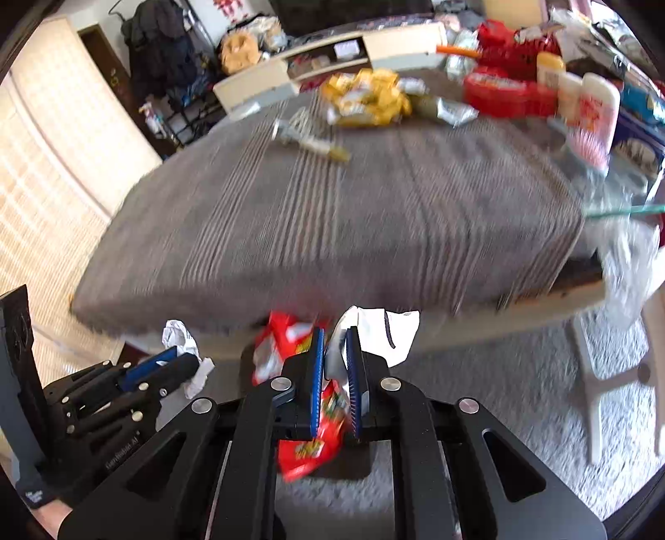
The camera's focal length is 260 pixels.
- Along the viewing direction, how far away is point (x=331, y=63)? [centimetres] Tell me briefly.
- Around 122.2 centimeters.
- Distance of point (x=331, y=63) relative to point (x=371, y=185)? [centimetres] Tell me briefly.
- Looks like 159.9 centimeters.
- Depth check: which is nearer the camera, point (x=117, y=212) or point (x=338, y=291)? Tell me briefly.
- Should be point (x=338, y=291).
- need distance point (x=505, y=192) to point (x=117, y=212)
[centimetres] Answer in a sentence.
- They're about 93.8 centimeters apart.
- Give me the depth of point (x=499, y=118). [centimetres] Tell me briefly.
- 24.2 centimeters or so.
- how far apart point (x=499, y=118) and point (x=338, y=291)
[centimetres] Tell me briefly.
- Roughly 31.5 centimeters.
